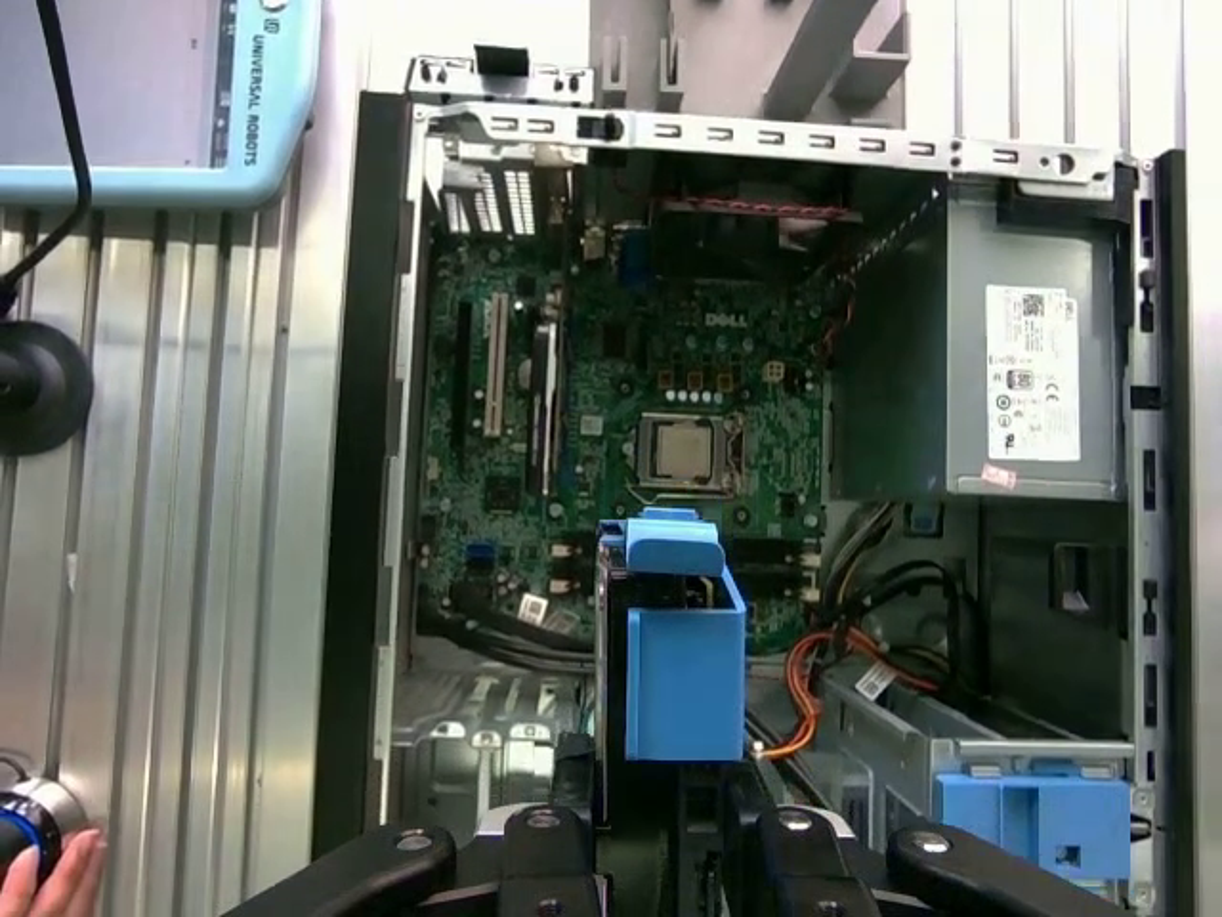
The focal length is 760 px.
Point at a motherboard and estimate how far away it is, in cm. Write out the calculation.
Position in the image: (600, 390)
Endpoints: (427, 431), (822, 446)
Apparent size = sqrt((822 - 427)^2 + (446 - 431)^2) = 395 px
True size ≈ 24.2 cm
Distance from the camera = focal length * true size / apparent size = 760 * 24.2 / 395 = 46.6 cm
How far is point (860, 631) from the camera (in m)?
0.431
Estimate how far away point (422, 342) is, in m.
0.436
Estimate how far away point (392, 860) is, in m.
0.097
